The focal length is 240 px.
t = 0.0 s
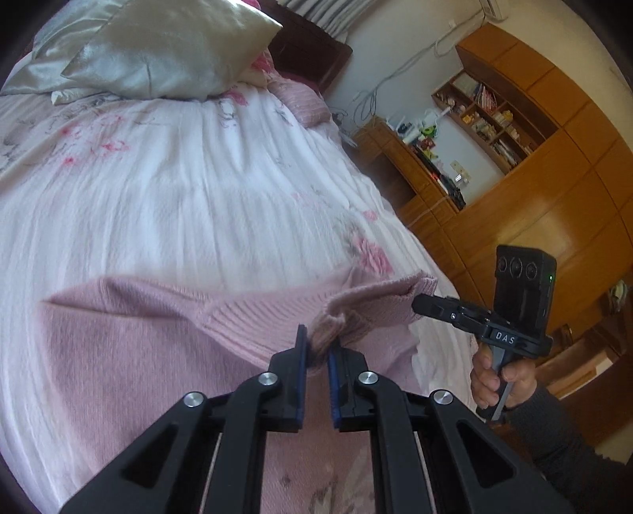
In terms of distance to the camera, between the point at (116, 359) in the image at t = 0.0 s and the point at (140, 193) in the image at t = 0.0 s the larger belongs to the point at (140, 193) in the image at t = 0.0 s.
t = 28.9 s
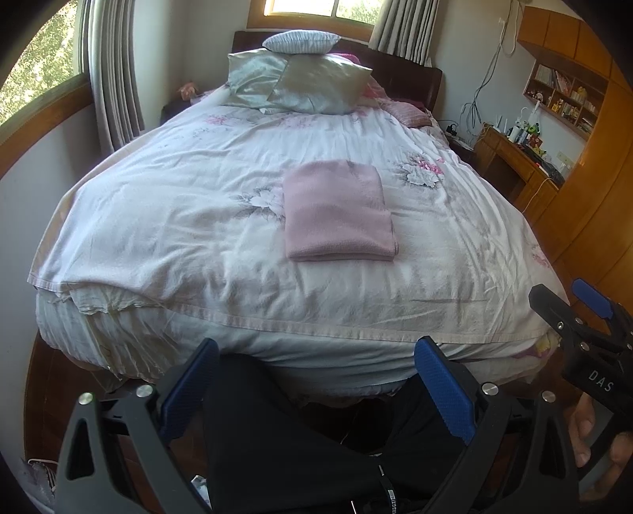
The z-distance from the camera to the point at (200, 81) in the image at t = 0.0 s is 38.1 centimetres.
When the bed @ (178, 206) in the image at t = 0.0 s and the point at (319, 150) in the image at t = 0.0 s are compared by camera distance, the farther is the point at (319, 150) in the image at t = 0.0 s.
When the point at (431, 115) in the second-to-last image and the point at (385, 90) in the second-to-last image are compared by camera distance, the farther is the point at (431, 115) in the second-to-last image.
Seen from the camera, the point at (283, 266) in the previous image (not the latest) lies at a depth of 31.6 centimetres.
